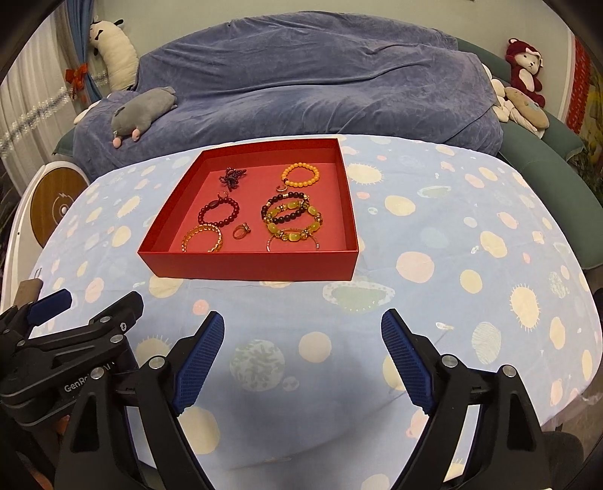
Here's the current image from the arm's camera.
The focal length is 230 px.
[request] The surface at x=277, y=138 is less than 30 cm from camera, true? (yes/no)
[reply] no
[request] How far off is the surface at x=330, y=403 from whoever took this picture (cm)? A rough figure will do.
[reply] 17 cm
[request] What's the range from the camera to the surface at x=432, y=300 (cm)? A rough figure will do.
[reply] 22 cm
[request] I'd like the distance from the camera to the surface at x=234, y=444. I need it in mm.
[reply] 145 mm
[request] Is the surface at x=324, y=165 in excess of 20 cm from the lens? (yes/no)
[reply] yes
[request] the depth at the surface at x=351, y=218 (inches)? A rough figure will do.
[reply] 9 in
